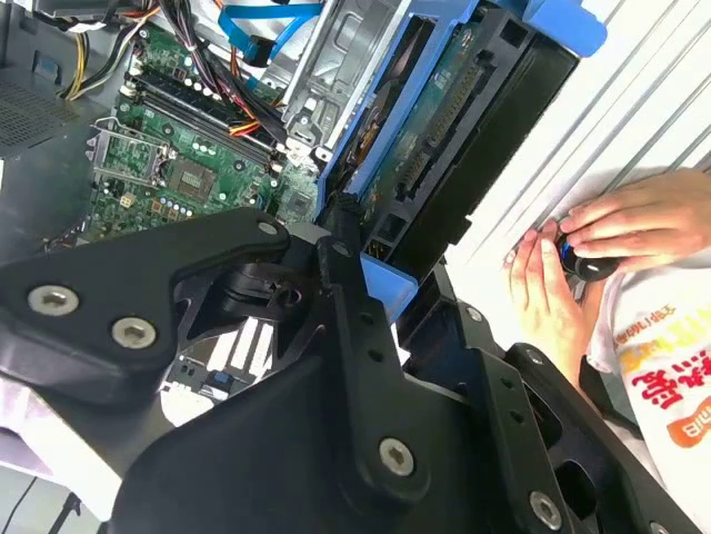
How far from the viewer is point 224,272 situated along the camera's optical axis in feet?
0.323

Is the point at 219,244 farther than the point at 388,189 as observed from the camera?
No

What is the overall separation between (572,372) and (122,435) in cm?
54.7

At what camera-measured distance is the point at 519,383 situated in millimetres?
92

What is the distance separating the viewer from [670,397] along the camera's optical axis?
1.875ft

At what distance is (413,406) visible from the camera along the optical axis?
0.246 ft

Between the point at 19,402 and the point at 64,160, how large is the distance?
401mm

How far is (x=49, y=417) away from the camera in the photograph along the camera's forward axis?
62mm

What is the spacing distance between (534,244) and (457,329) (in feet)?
1.351

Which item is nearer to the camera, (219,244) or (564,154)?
(219,244)

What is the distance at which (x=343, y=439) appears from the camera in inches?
2.59

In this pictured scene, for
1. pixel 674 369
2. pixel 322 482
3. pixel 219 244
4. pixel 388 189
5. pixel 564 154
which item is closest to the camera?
pixel 322 482

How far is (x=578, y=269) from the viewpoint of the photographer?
0.465 m

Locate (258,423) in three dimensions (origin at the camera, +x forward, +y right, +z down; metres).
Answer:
(0.067, -0.015, 0.024)

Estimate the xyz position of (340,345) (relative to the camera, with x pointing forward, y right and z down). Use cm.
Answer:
(8.0, -0.2, 1.4)

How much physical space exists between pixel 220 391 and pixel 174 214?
0.643 ft

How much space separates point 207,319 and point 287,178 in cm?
36.3

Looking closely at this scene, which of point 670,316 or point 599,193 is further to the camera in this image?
point 670,316

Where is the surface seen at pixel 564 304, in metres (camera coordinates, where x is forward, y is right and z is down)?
(0.467, 0.225, 0.042)

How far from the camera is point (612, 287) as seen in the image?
2.091 feet

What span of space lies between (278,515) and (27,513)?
1594 millimetres

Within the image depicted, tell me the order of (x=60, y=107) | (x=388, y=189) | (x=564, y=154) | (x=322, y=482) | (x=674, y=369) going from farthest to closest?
(x=674, y=369), (x=564, y=154), (x=60, y=107), (x=388, y=189), (x=322, y=482)

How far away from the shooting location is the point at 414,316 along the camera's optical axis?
136 millimetres
